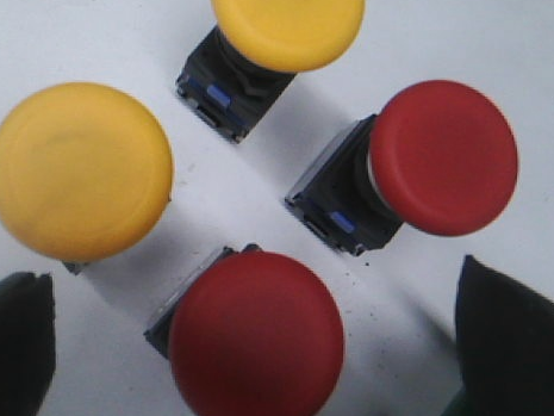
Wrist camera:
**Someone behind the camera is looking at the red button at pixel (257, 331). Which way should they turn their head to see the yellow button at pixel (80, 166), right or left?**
left

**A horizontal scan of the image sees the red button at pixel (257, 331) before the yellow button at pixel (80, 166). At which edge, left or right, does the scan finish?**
left

